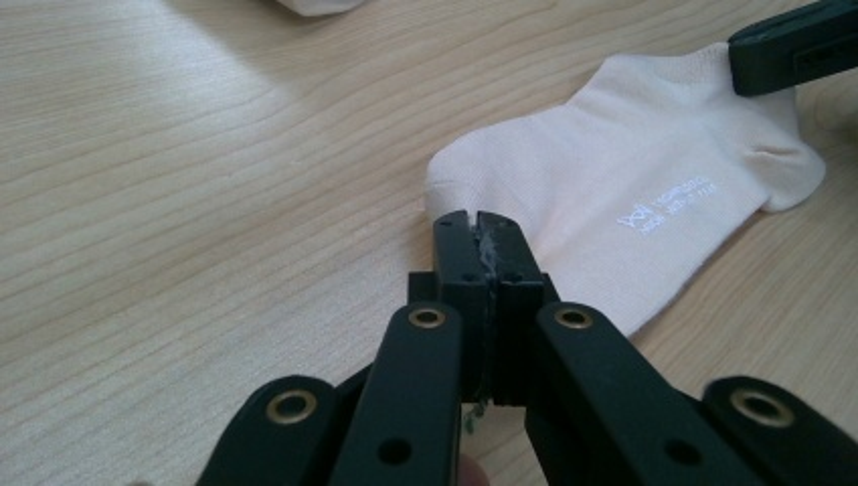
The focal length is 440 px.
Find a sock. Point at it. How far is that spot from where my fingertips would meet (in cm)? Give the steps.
Where the fingertips would meet: pixel (466, 272), depth ≈ 11.4 cm
Sock: pixel (630, 175), depth ≈ 15.8 cm
Ahead = object depth - fingertip depth = 15.8 - 11.4 = 4.4 cm
Right of the fingertips ≈ 6.3 cm
Down from the fingertips ≈ -3.2 cm
Total distance = √(ahead² + right² + down²) = √(4.4² + 6.3² + (-3.2)²) = 8.3 cm
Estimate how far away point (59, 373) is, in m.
0.100
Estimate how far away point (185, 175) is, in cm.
13.3
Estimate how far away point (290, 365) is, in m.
0.110
